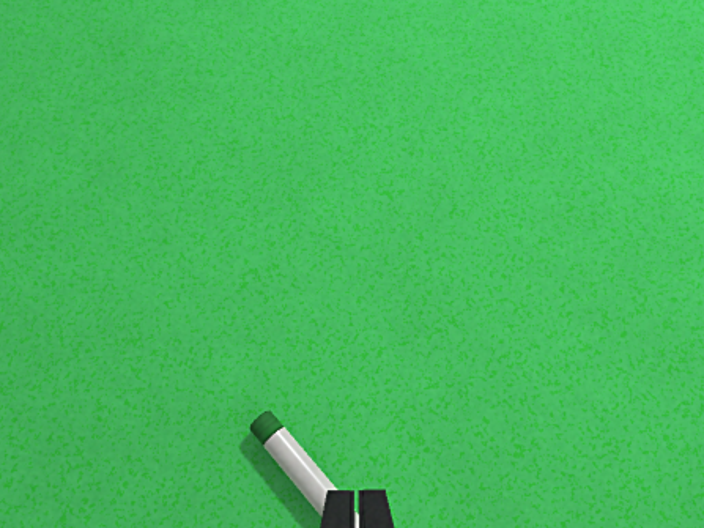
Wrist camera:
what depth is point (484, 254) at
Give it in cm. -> 28.8
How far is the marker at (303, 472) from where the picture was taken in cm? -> 22.4
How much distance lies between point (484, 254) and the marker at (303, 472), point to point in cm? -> 15.5
